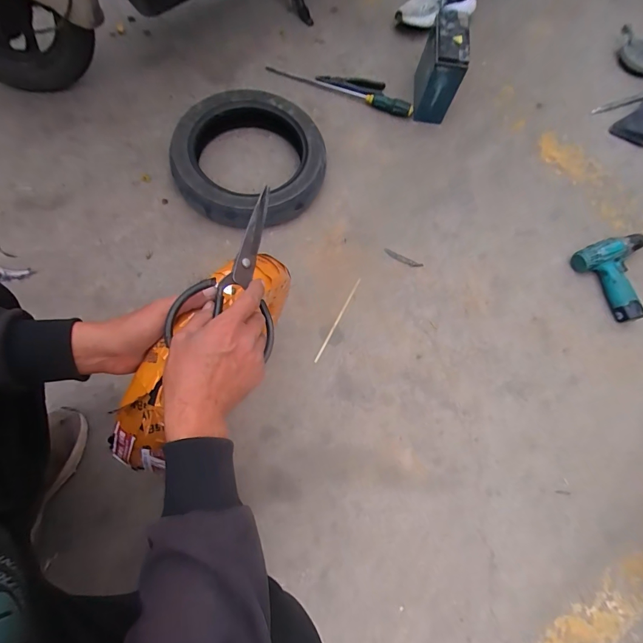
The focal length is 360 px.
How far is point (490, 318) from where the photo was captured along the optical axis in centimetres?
83.5

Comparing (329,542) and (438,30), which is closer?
(329,542)

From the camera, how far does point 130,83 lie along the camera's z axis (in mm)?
872

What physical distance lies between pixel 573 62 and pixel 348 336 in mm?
1147

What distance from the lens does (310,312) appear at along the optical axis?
2.524ft

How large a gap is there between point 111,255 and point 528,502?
98.9 cm

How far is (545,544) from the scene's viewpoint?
694mm

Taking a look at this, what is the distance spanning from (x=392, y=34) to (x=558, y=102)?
53.6cm

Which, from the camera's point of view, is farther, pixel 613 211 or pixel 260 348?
pixel 613 211

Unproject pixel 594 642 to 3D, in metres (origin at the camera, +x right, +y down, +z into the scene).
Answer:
(0.473, 0.560, 0.648)

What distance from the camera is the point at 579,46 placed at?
1196 mm

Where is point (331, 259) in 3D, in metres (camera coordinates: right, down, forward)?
(0.019, -0.141, 0.830)

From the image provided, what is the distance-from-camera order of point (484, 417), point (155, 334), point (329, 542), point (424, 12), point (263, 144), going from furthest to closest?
point (424, 12), point (263, 144), point (484, 417), point (329, 542), point (155, 334)

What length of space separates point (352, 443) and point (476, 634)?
377mm

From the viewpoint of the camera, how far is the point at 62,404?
65.4cm

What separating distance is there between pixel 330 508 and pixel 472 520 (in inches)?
10.65

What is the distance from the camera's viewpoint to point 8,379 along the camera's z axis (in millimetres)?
335

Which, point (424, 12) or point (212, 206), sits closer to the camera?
point (212, 206)

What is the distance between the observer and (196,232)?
79.4 centimetres

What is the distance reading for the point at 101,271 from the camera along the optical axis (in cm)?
74.1

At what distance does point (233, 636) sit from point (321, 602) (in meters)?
0.479

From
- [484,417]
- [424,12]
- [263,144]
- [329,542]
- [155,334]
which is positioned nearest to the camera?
[155,334]

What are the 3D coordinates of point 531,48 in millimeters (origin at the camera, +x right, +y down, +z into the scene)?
(655, -858, 1196)
